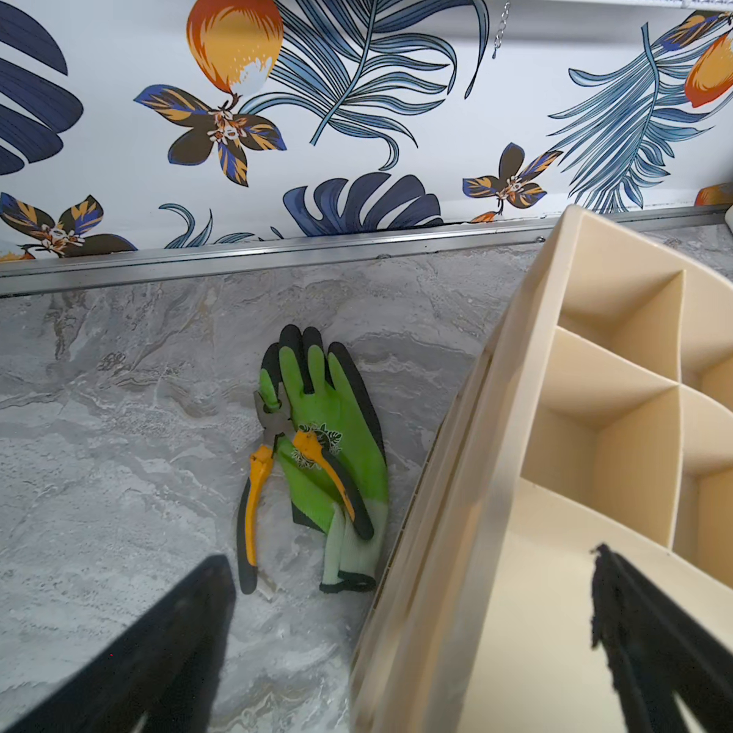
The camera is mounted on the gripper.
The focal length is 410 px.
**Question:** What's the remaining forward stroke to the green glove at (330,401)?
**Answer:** About 26.8 cm.

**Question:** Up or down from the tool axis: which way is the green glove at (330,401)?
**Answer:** Down.

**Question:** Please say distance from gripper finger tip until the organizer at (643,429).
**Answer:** About 10.1 cm.

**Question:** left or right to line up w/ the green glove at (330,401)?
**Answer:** Left.

